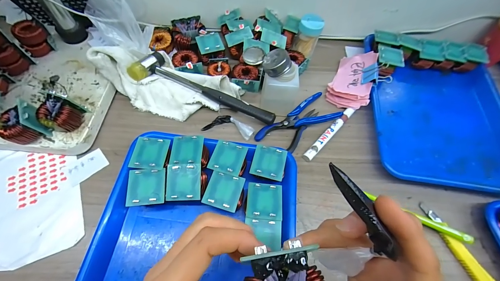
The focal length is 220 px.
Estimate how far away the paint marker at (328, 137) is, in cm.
38.9
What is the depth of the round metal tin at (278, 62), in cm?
33.2
